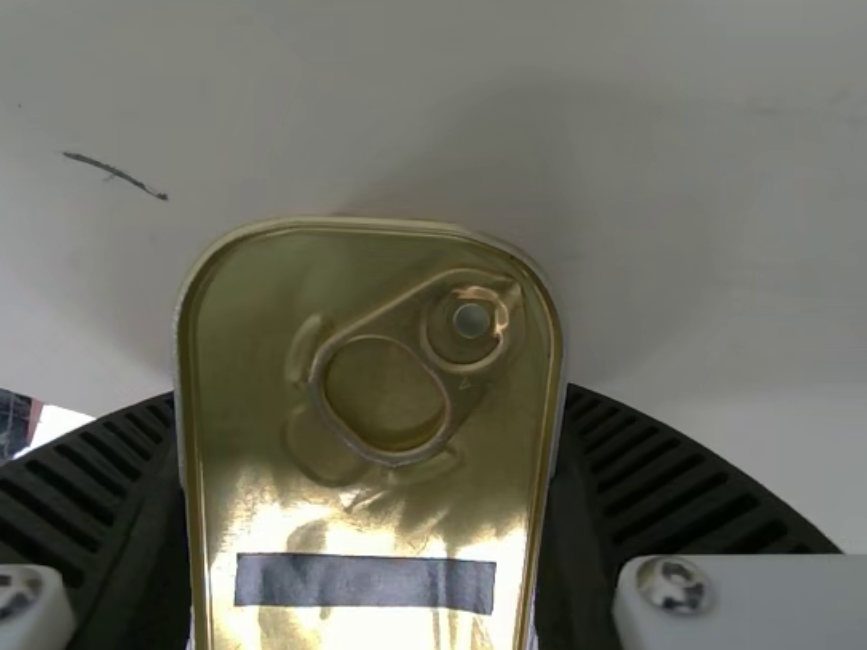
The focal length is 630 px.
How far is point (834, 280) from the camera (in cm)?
14.0
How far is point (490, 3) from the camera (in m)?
0.124
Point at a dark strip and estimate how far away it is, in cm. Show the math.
Location: (366, 580)
Opposite edges: (235, 578), (494, 587)
Span in the image = √((494 - 235)² + (587 - 578)²) = 259 px
Real span ≈ 3.8 cm
Depth = focal length · real span / span in the image = 630 · 3.8 / 259 = 9.2 cm
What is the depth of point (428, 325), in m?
0.087
